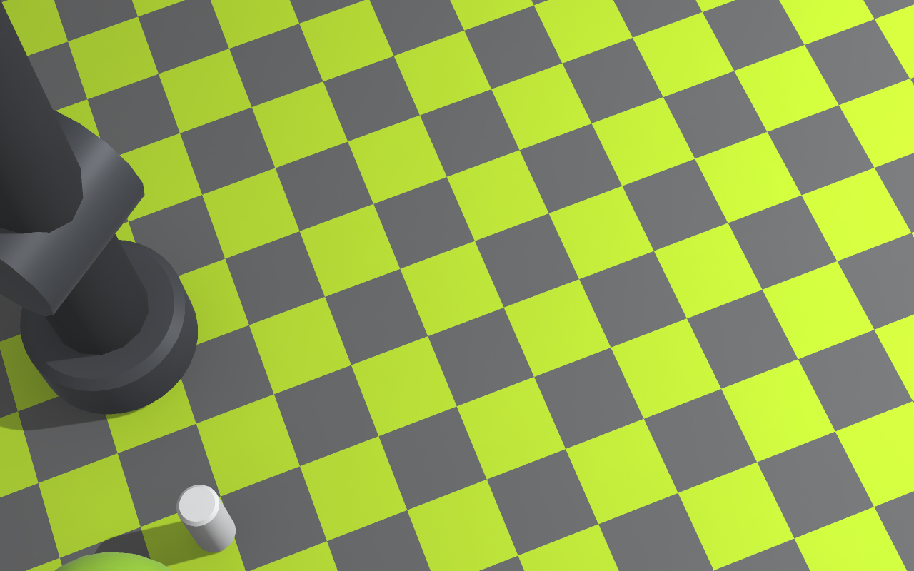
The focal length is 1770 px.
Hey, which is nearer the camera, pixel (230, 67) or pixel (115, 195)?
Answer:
Pixel (115, 195).
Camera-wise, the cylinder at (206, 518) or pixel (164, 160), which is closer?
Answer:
The cylinder at (206, 518).
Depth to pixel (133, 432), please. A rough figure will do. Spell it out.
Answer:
Seventy-nine centimetres.
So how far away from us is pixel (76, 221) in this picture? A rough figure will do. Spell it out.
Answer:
Sixty-eight centimetres.
